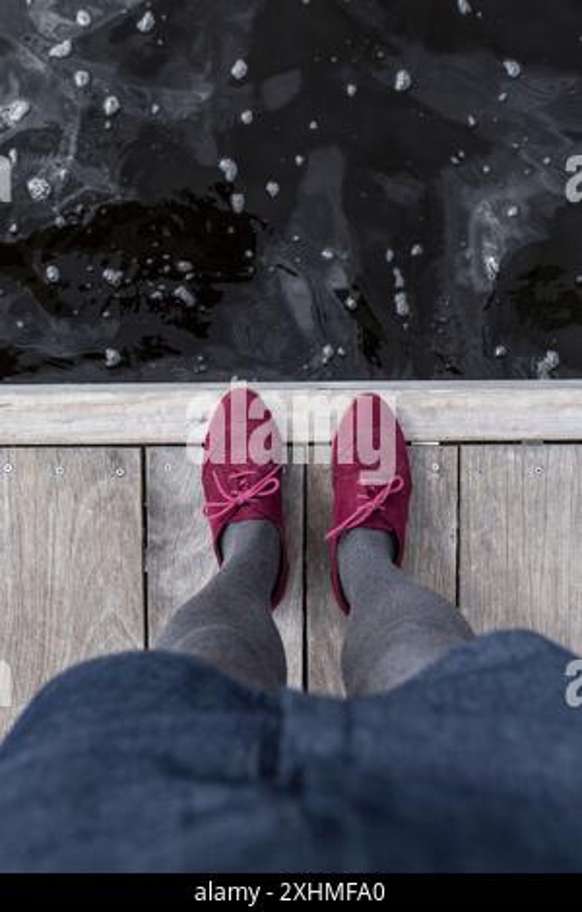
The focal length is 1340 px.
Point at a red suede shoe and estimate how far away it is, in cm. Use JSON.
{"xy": [369, 478], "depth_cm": 149.0}
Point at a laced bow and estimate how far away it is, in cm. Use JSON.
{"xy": [367, 505], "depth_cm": 148.2}
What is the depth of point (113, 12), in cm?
160.8
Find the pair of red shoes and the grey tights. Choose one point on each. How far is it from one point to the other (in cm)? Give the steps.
Pair of red shoes: at (260, 474), depth ≈ 150.1 cm
Grey tights: at (371, 627), depth ≈ 129.7 cm
Difference across the image ≈ 18.3 cm
Depth difference = 150.1 - 129.7 = 20.4 cm
Distance = √(difference across the image² + depth difference²) = √(18.3² + 20.4²) = 27.4 cm
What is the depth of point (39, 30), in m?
1.61
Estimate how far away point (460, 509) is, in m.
1.50
